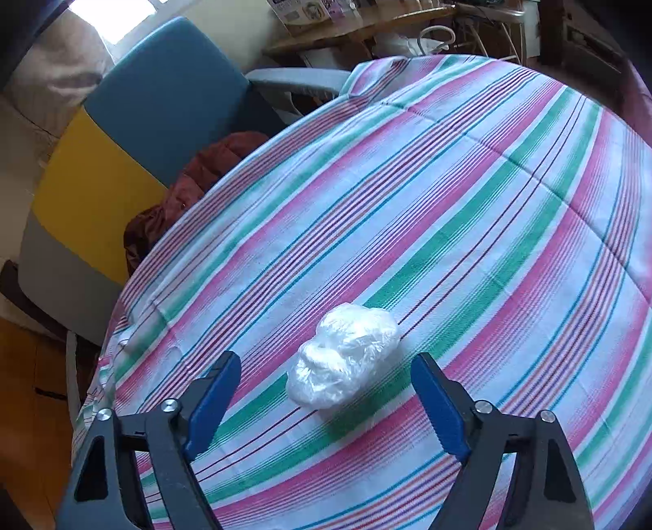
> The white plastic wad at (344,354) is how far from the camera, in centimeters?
11.7cm.
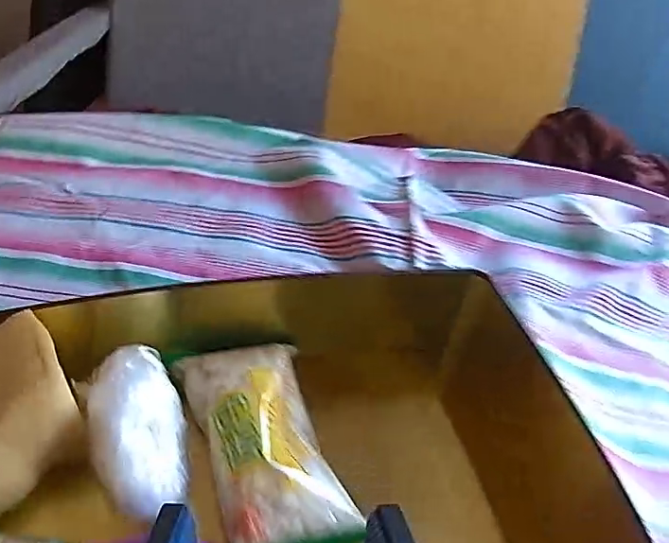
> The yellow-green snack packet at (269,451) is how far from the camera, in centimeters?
21.0cm.
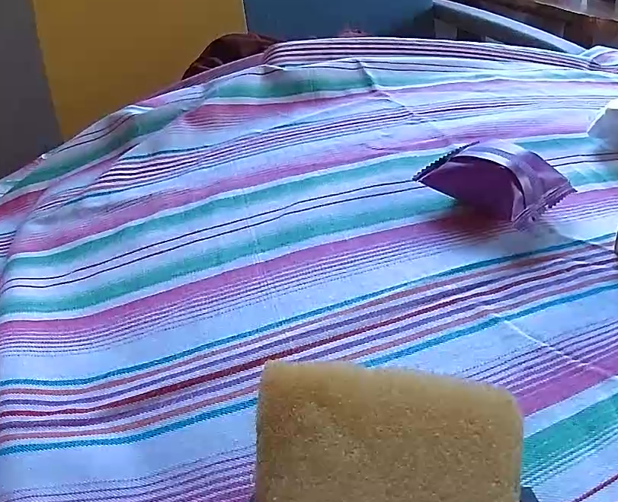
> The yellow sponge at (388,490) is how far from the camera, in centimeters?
8.3cm.
